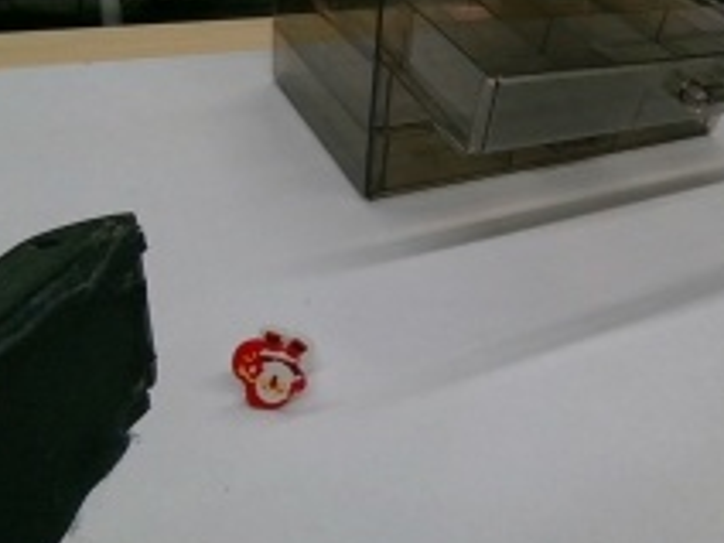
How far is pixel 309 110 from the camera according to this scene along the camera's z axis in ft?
1.289

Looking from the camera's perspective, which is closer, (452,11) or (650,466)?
(650,466)

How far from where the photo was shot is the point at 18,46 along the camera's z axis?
0.493 m

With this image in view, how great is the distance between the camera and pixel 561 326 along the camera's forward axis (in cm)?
29.2

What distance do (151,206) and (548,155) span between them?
19.8 centimetres

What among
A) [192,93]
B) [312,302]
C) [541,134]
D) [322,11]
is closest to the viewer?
[541,134]

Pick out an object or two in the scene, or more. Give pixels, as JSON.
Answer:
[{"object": "smoky clear drawer box", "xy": [507, 32]}]

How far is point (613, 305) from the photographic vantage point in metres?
0.304

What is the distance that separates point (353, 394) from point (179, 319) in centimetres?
7.2

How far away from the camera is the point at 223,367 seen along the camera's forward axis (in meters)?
0.266

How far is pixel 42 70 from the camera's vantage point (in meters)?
0.425

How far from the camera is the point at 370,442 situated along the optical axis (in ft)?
0.801

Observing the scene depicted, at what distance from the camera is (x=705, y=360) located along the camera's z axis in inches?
11.09

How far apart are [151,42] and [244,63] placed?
9.3 cm

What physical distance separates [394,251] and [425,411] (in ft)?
0.290

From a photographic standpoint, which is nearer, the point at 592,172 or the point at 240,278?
the point at 240,278

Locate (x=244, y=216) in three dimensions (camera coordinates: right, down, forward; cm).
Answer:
(-5.0, -2.4, 33.3)

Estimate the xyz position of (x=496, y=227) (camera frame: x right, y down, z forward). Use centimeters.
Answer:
(6.3, -2.1, 34.1)
